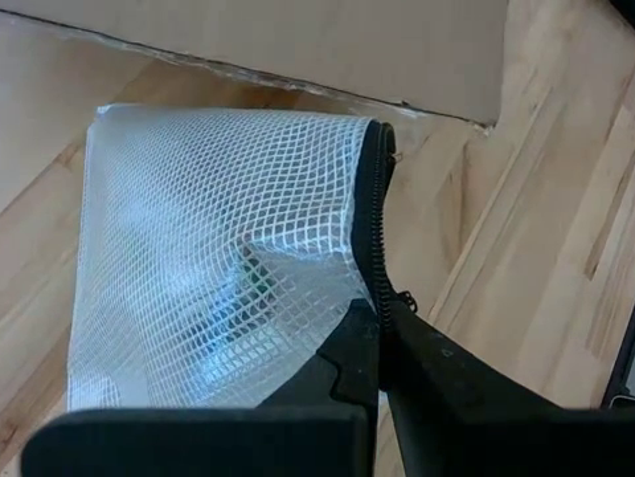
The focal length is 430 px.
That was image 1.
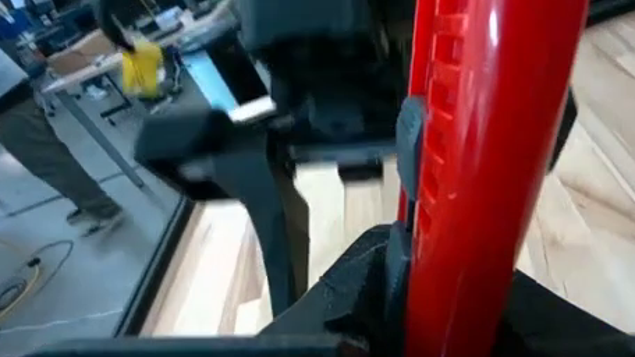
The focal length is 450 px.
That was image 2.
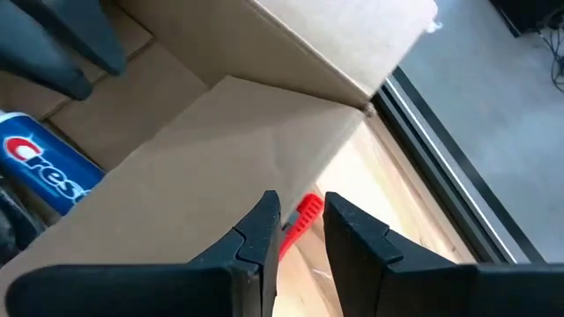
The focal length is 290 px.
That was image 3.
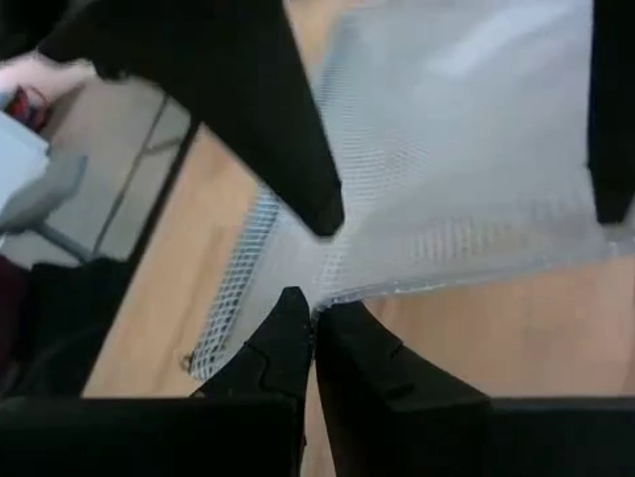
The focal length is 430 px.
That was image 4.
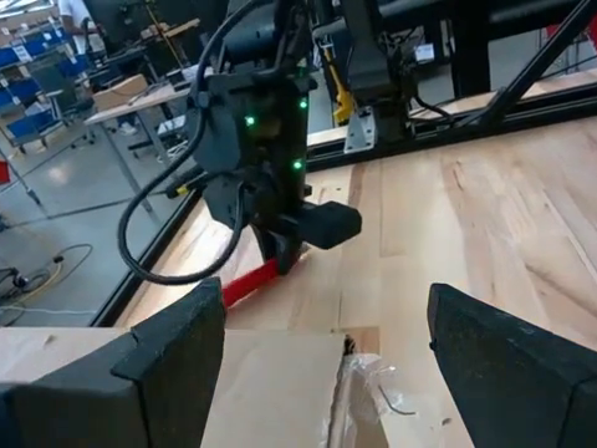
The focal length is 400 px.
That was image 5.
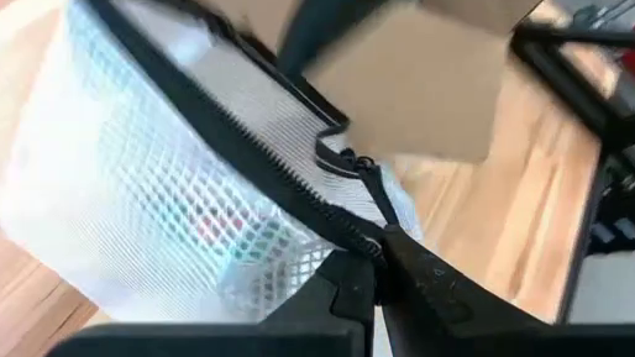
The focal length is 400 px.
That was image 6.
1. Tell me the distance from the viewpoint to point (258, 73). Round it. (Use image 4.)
10cm.
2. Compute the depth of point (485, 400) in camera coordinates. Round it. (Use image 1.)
6cm.
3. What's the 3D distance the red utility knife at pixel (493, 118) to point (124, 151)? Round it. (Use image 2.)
370cm.
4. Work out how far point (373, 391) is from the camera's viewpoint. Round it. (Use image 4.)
6cm.
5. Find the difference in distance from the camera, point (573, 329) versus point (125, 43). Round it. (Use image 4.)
7cm.
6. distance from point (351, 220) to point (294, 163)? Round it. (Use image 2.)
31cm.
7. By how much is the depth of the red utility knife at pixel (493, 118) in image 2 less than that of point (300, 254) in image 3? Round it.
20cm.
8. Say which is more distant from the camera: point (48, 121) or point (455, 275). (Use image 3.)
Point (48, 121).
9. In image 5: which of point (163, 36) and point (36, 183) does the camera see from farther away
Point (36, 183).
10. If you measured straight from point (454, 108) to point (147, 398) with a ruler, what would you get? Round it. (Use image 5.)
74cm.
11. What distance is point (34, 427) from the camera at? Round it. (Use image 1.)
25cm.
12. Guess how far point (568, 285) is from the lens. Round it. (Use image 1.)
39cm.
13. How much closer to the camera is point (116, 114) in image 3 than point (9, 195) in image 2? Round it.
351cm.
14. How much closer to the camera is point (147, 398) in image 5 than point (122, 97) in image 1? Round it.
24cm.
